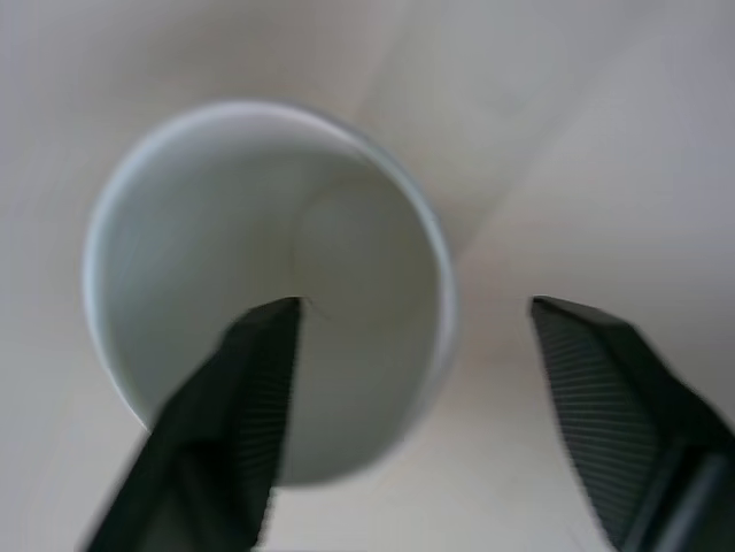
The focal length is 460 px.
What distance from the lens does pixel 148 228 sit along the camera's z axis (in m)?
0.101

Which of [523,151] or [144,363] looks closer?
[144,363]

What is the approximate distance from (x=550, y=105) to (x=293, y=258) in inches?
4.01

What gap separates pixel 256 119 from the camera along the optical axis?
85mm

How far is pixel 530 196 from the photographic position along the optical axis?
15.5 cm

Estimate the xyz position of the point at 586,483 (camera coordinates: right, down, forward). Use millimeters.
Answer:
(39, 36, 79)

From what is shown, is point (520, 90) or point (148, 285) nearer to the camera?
point (148, 285)

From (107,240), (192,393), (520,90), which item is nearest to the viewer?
(192,393)

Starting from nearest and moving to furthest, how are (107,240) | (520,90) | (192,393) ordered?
(192,393)
(107,240)
(520,90)

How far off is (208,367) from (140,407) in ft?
0.115

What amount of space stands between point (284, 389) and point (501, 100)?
121mm

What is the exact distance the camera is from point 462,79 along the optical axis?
153mm

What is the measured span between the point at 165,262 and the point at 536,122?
12.3 centimetres

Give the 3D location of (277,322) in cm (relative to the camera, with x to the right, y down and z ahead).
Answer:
(-1.7, 0.8, 8.6)

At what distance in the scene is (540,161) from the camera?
0.152m

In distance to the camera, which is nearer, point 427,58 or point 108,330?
point 108,330

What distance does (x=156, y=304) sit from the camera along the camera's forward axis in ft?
0.346

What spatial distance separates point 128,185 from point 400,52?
10.6 centimetres

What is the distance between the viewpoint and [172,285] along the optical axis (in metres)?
0.109

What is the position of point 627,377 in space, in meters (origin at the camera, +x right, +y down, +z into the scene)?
(0.039, 0.015, 0.067)

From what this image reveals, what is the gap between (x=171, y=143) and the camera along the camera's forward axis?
8.9cm

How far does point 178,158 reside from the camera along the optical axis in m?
0.095

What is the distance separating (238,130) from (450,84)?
9.0 centimetres
